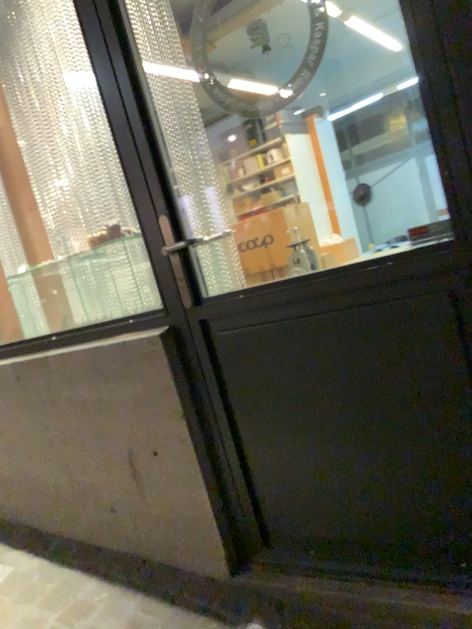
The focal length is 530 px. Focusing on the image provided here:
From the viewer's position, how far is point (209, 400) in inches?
64.3

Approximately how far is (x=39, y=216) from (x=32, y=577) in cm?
156

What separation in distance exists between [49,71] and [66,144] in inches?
13.3

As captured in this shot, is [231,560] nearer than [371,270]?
No

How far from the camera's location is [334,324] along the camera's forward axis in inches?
53.9

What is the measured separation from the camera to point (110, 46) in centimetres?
151

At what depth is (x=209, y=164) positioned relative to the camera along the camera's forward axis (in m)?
2.13

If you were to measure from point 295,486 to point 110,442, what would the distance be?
26.6 inches

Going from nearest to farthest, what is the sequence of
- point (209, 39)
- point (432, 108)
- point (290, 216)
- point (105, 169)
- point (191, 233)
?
1. point (432, 108)
2. point (209, 39)
3. point (191, 233)
4. point (105, 169)
5. point (290, 216)

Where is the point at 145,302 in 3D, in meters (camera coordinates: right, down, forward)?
(-0.38, -0.02, 2.23)

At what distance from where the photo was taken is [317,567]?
5.18 feet

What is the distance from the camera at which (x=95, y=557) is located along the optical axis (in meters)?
1.92

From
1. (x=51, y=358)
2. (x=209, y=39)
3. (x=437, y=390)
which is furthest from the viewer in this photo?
(x=51, y=358)

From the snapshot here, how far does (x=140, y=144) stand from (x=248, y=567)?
53.4 inches

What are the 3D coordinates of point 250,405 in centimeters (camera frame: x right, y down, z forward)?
(5, 29, 156)

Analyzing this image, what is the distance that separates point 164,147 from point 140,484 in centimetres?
113

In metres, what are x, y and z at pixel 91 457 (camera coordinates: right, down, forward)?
(-0.52, 0.54, 1.91)

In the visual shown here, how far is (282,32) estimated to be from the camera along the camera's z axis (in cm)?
131

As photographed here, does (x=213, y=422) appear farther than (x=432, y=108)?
Yes

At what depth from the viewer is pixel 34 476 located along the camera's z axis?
213 centimetres

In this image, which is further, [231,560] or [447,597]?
[231,560]

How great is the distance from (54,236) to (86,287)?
0.38 meters

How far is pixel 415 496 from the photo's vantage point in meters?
1.36
